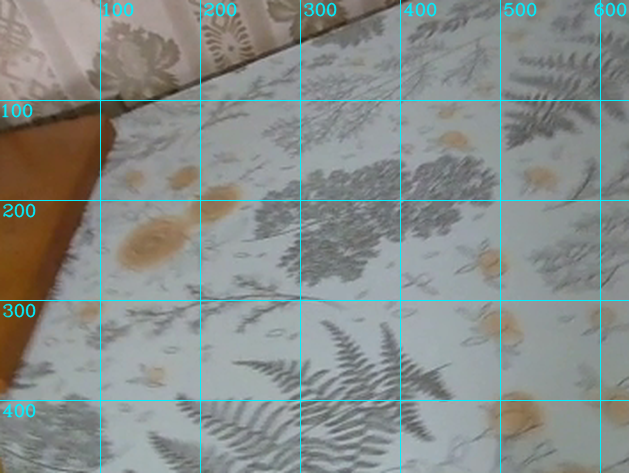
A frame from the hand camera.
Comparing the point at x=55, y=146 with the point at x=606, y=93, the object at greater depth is the point at x=55, y=146.
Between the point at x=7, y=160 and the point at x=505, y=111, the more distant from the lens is the point at x=7, y=160.
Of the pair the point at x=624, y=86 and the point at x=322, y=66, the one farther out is the point at x=322, y=66.
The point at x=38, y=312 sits 375 millimetres from the camera.
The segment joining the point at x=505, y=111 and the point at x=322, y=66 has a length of 147 millimetres.
